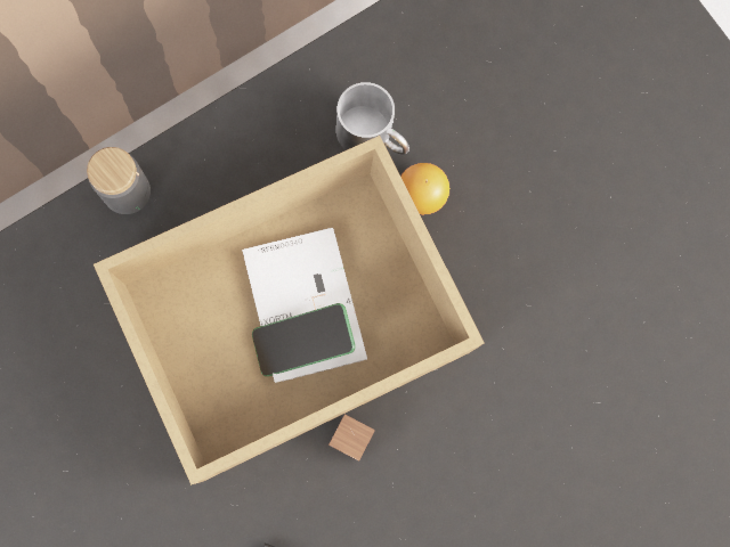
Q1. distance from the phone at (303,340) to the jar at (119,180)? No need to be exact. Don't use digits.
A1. one foot

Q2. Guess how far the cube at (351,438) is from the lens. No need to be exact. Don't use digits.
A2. four feet

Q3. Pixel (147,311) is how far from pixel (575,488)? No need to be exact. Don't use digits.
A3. two feet

